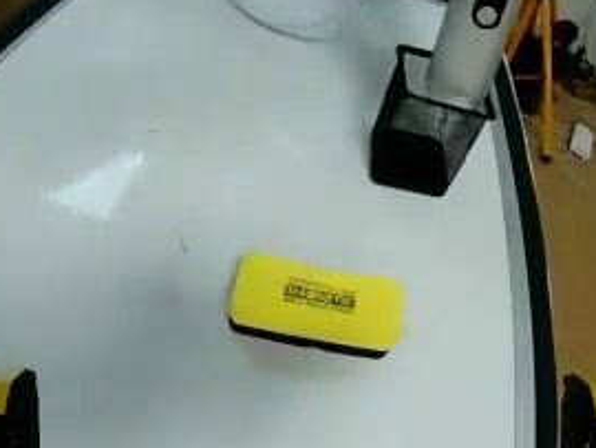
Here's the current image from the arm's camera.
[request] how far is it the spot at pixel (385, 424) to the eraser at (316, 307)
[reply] 88 millimeters
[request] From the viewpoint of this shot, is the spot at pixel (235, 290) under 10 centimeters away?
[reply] No
